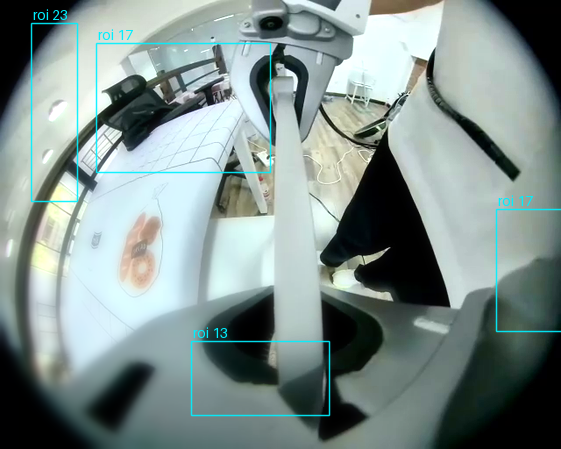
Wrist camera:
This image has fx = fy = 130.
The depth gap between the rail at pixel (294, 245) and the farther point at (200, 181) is twelve centimetres.
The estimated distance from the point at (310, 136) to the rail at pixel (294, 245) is one hundred seventy-eight centimetres.
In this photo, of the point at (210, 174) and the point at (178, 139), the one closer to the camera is the point at (210, 174).
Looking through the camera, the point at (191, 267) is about fifteen centimetres away.
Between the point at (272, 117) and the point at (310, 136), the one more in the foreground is the point at (272, 117).
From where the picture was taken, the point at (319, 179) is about one hundred fifteen centimetres away.
